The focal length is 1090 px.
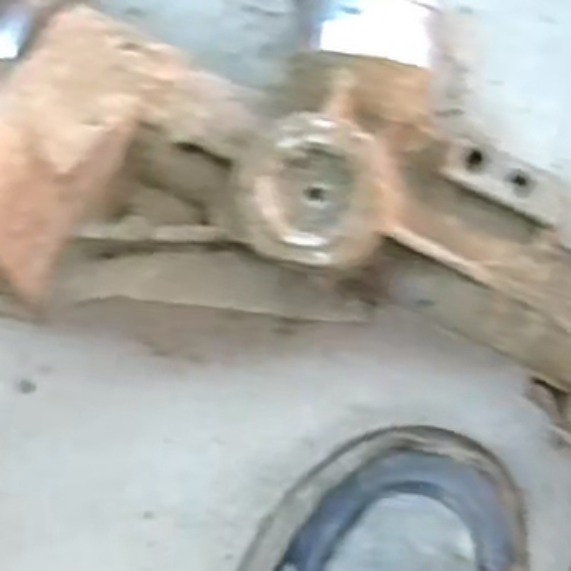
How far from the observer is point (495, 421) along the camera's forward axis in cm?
43.5

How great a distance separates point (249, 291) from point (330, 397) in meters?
0.08

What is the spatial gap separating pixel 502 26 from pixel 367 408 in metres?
0.16

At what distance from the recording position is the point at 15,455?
1.592ft

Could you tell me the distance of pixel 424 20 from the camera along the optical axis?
38.1 cm

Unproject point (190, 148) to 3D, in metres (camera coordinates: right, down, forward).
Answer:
(-0.031, -0.045, 0.362)

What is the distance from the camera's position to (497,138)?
414 millimetres

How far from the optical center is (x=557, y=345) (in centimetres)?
34.1

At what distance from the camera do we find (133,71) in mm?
371

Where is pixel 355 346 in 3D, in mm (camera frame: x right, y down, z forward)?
(29, 25, 445)

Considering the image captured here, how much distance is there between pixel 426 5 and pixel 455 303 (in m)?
0.11

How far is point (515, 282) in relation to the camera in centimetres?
34.6

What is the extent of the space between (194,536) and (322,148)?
0.683 ft

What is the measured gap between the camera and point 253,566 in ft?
1.48

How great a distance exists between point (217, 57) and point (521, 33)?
121mm

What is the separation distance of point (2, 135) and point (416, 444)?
0.629ft

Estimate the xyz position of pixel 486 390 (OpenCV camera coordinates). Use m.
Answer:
(0.081, 0.043, 0.436)

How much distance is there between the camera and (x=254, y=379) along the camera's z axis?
0.46 meters
